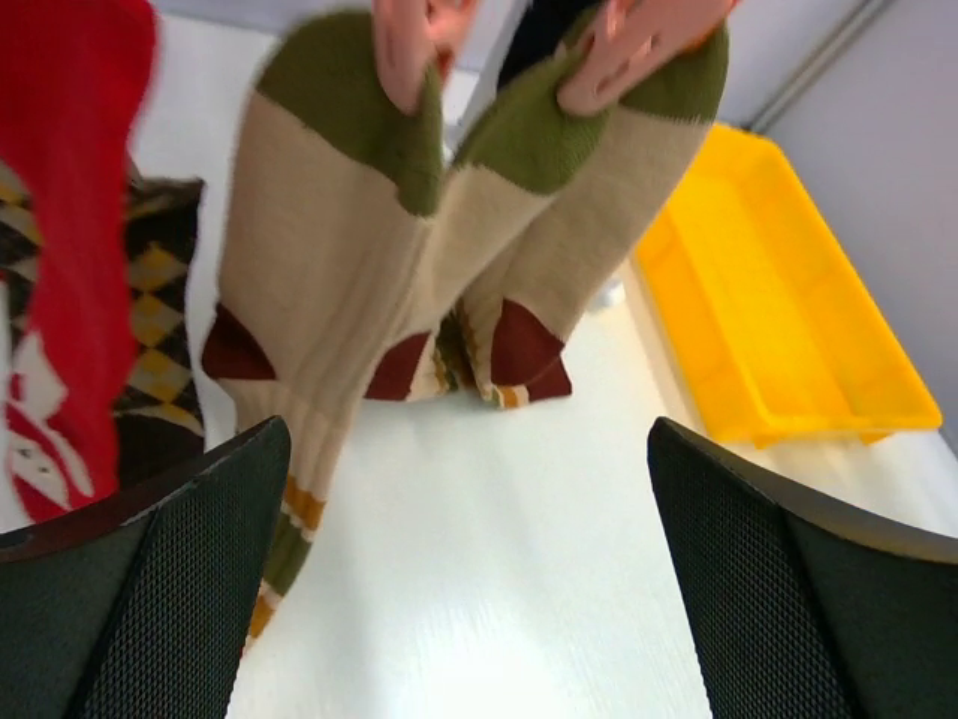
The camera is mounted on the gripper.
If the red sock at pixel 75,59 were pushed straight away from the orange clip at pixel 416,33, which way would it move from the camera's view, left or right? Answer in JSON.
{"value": "left"}
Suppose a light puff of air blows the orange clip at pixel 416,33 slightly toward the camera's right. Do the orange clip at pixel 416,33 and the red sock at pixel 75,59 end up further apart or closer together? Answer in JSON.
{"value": "further apart"}
